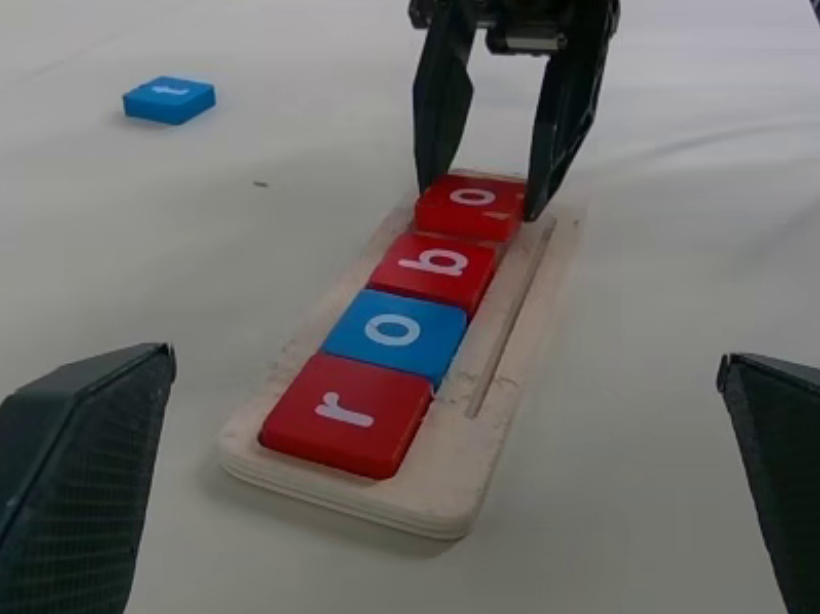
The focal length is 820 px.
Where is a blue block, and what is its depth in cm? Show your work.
Position in the image: (385, 331)
Edge pixels: (343, 315), (455, 350)
Apparent size = √((455 − 343)² + (350 − 315)²) = 117 px
Physical size ≈ 3.1 cm
Distance from the camera = focal length × physical size / apparent size = 820 × 3.1 / 117 = 21.7 cm
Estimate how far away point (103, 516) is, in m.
0.078
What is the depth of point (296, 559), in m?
0.162
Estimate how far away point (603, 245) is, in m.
0.266
